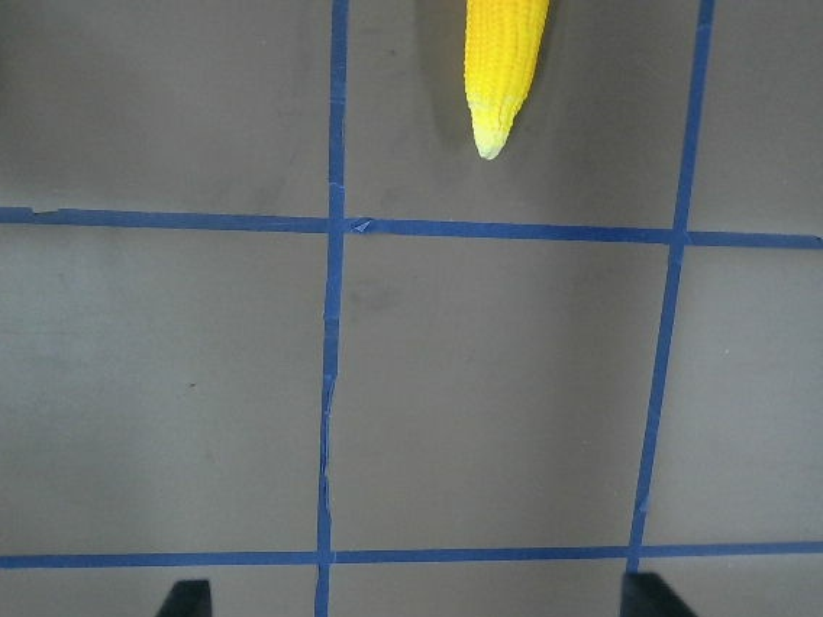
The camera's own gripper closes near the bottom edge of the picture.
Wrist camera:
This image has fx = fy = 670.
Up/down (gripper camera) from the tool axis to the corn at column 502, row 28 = up
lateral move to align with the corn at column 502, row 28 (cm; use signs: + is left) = -6.5
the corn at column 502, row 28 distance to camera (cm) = 38.3
